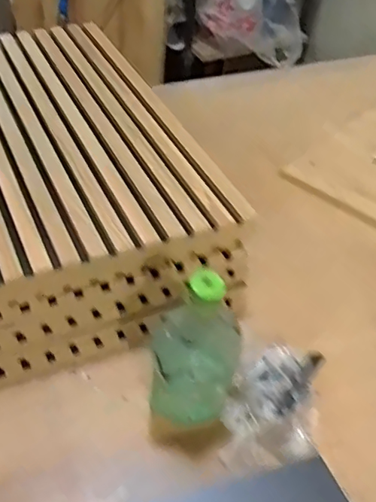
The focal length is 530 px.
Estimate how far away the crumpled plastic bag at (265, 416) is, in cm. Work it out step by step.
Endpoints: (271, 345), (271, 468)
Physical span ≈ 13.5 cm
Span in the image = 468 - 345 = 123 px
Depth = focal length * physical span / span in the image = 530 * 13.5 / 123 = 58.2 cm
